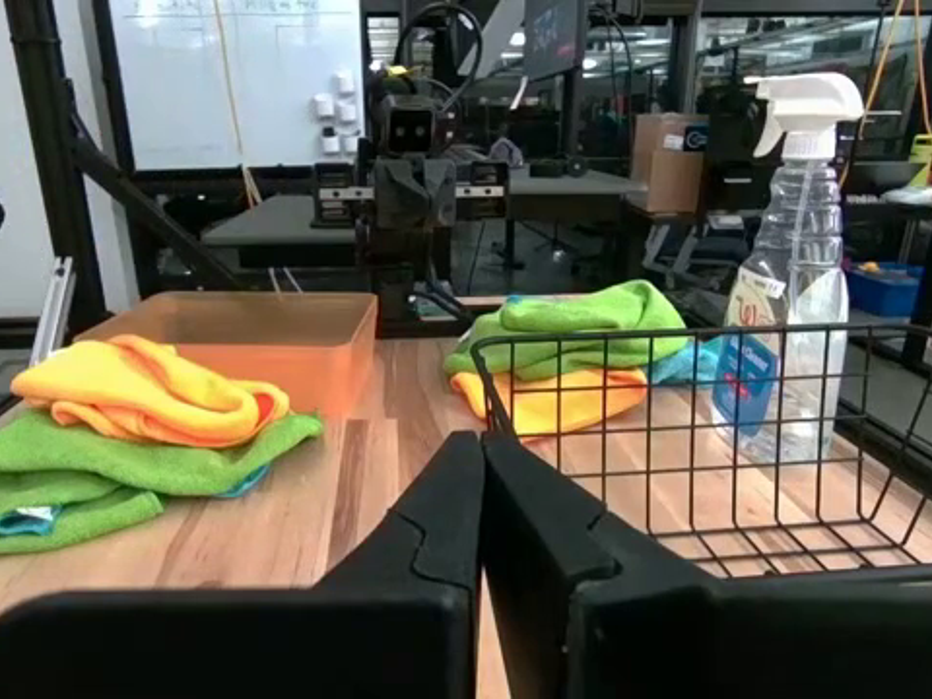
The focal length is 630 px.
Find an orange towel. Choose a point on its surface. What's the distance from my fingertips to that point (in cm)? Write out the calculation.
Where the fingertips would meet: pixel (484, 459), depth ~ 10.9 cm
Orange towel: pixel (117, 385), depth ~ 45.4 cm
Ahead = object depth - fingertip depth = 45.4 - 10.9 = 34.5 cm
Right of the fingertips ~ -23.2 cm
Down from the fingertips ~ 0.6 cm
Total distance = sqrt(ahead**2 + right**2 + down**2) = sqrt(34.5**2 + (-23.2)**2 + 0.6**2) = 41.6 cm
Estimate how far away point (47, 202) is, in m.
0.676
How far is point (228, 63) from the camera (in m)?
2.947
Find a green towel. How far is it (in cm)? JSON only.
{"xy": [628, 307], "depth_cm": 58.2}
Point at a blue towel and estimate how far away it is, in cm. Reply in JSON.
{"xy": [670, 369], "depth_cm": 59.7}
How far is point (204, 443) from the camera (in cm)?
44.5
